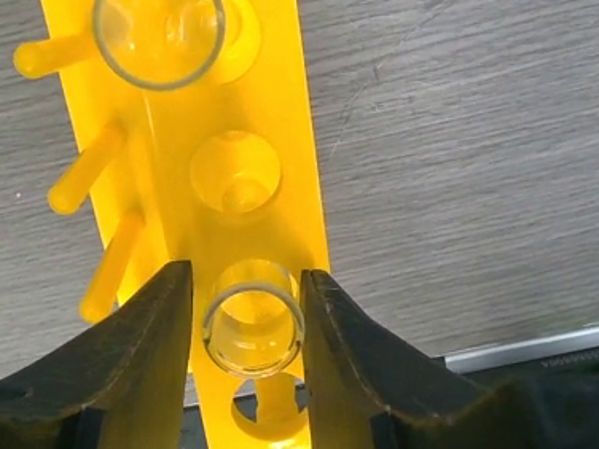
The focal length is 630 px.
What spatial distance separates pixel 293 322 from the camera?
5.30 inches

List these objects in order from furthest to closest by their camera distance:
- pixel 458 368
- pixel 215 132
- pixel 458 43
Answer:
pixel 458 368
pixel 458 43
pixel 215 132

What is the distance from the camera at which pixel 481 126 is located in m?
0.241

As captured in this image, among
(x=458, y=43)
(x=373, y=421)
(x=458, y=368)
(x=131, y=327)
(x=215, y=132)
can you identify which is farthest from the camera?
(x=458, y=368)

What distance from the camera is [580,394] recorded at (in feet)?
0.116

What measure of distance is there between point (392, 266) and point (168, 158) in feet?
0.462

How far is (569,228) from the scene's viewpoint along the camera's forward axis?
0.854 feet

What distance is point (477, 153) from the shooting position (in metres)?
0.244

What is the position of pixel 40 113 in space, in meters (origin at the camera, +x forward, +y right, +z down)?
(0.219, -0.094, -0.040)

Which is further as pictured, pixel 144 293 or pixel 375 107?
pixel 375 107

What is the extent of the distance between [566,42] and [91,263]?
7.78 inches

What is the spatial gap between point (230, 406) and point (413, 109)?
13.2 cm

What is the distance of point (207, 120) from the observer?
0.135 meters

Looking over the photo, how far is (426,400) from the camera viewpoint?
0.247 feet

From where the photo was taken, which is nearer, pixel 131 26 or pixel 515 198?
pixel 131 26

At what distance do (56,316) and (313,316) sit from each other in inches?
6.22

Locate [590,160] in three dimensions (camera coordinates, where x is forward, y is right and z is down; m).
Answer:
(0.251, 0.113, -0.025)

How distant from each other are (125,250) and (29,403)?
0.299ft

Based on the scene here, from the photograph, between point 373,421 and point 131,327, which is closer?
point 373,421

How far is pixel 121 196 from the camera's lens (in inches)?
6.31

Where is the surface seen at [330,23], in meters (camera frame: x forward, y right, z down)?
(0.221, 0.011, -0.071)

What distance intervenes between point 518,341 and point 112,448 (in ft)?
0.767

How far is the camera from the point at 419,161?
24.3 cm
